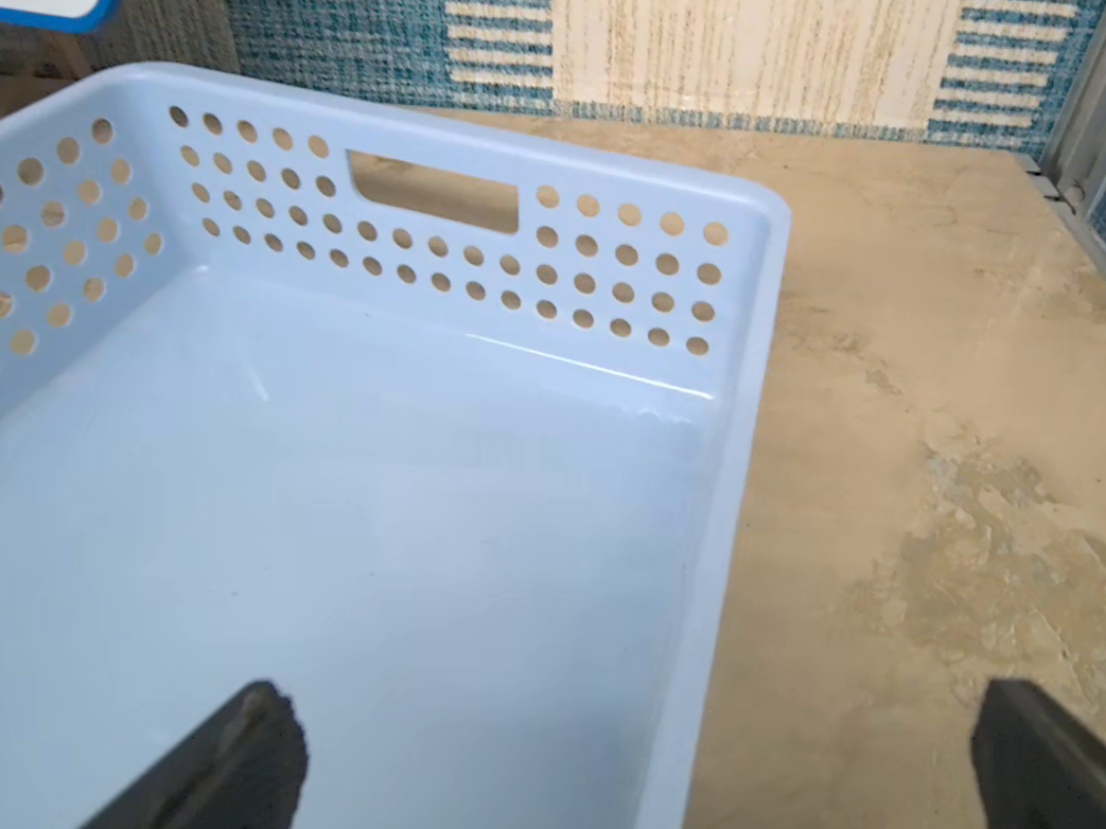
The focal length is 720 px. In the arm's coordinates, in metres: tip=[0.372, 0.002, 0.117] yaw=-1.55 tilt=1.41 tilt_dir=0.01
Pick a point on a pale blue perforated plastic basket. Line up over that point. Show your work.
Pale blue perforated plastic basket: pixel (116, 424)
Where the gripper would land: (632, 810)
Gap right in the picture ≈ -0.178 m
Gap up in the picture ≈ 0.133 m
Picture right, in the arm's axes = (cos(yaw), sin(yaw)) = (cos(-1.55), sin(-1.55)) = (0.021, -1.000)
Picture up, in the arm's axes = (-sin(yaw), cos(yaw)) = (1.000, 0.021)
Move = gap right × picture right + gap up × picture up = -0.178 × (0.021, -1.000) + 0.133 × (1.000, 0.021) = (0.129, 0.181) m
Target = tip + move = (0.372, 0.002) + (0.129, 0.181) = (0.501, 0.183) m
Length of the move = √(0.129² + 0.181²) = 0.222 m
Lined up already (within 0.02 m)? 0.222 ≥ 0.02, so no
